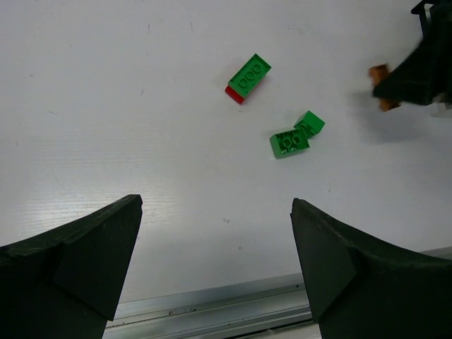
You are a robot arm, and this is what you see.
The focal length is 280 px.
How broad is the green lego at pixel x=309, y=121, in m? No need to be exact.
0.03

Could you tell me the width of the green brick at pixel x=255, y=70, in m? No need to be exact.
0.03

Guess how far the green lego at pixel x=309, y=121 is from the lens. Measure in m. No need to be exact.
0.39

